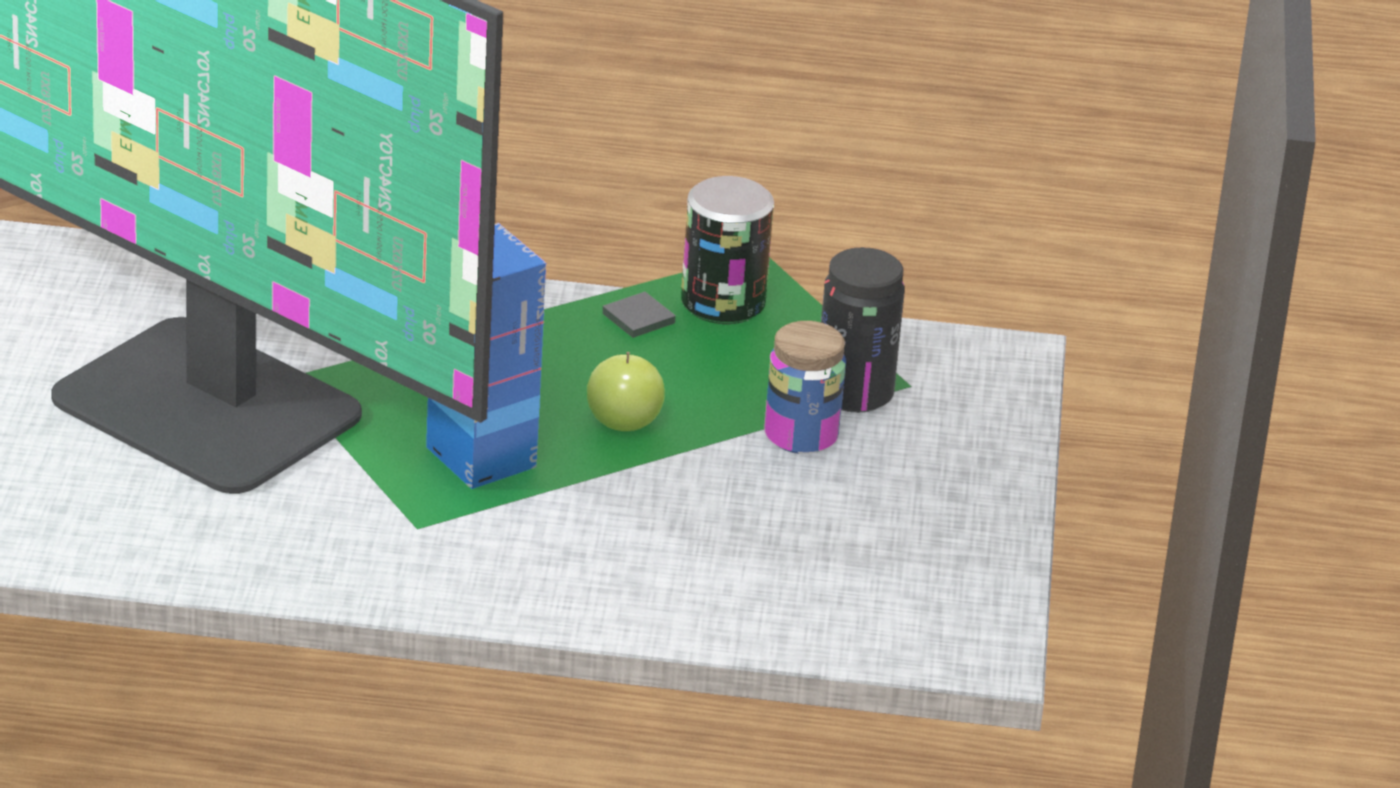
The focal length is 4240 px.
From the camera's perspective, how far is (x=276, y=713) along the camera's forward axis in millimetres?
4614

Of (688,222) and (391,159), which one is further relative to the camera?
(688,222)

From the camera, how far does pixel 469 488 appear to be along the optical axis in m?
3.437

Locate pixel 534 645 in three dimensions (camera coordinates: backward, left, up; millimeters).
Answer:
(-3270, 128, -194)

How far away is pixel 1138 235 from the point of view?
5.566 metres

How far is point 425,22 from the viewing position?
10.340 ft

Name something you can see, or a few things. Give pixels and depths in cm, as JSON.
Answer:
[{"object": "jar", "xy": [866, 323], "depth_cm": 350.8}, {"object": "tile", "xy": [638, 314], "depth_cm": 365.6}]

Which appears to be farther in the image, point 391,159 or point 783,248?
point 783,248

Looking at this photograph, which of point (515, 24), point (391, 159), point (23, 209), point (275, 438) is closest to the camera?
point (391, 159)

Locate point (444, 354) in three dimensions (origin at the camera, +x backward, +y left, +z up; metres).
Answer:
(-3.294, 0.199, 0.031)

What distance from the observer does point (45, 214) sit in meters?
5.443

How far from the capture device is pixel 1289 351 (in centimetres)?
535.2

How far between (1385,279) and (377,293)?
248.0 cm

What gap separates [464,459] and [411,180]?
294 millimetres

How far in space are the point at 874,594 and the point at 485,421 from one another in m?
0.344

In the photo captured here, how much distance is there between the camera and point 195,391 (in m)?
3.512

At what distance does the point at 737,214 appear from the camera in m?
3.608

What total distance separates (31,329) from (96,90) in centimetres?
27.0
